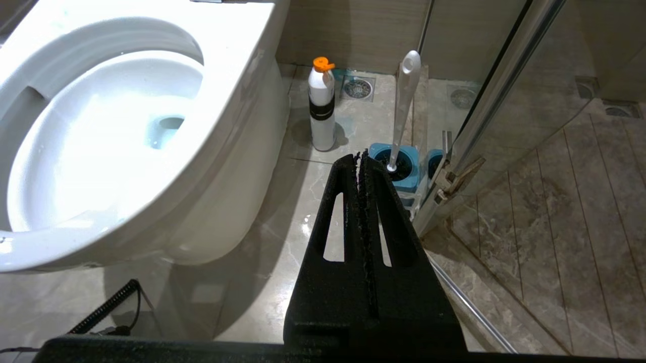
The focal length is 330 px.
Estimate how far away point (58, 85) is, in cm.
52.9
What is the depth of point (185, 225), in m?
0.492
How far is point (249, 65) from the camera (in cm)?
47.4
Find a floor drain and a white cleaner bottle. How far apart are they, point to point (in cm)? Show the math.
Floor drain: at (357, 87), depth ~ 100.6 cm
White cleaner bottle: at (321, 77), depth ~ 68.1 cm
Difference across the image ~ 13.2 cm
Depth difference = 100.6 - 68.1 = 32.5 cm
Straight-line distance = sqrt(difference across the image**2 + depth difference**2) = sqrt(13.2**2 + 32.5**2) = 35.1 cm
